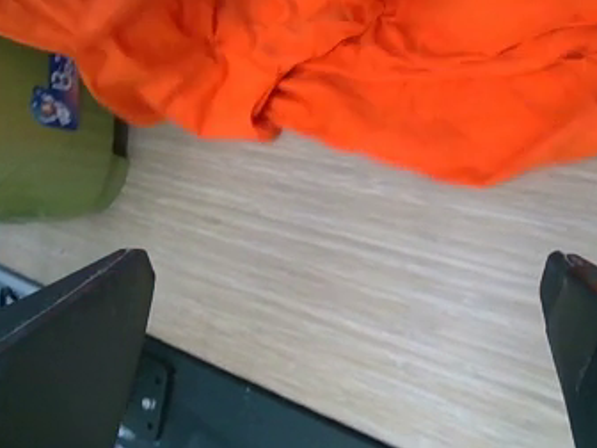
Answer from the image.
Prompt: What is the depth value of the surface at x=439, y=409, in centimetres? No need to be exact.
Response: 45 centimetres, roughly.

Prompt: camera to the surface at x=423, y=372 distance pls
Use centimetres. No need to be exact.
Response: Depth: 46 centimetres.

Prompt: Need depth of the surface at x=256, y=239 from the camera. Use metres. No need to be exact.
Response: I'd estimate 0.56 metres.

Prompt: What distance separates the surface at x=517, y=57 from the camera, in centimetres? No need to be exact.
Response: Its depth is about 40 centimetres.

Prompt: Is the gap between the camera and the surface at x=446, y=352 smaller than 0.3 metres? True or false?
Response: False

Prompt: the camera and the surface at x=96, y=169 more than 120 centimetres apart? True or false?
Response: False

